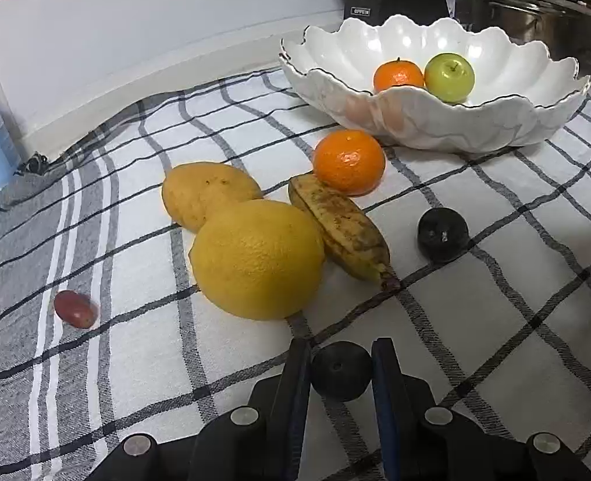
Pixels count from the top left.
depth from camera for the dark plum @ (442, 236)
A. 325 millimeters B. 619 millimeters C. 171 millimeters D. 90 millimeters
C

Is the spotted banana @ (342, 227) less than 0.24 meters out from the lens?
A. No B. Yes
B

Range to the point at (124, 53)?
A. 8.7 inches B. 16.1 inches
B

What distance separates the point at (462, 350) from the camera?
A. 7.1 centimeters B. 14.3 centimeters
B

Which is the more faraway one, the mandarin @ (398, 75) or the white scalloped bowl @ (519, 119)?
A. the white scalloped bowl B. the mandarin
B

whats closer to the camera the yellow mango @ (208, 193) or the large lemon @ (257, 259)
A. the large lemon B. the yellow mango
A

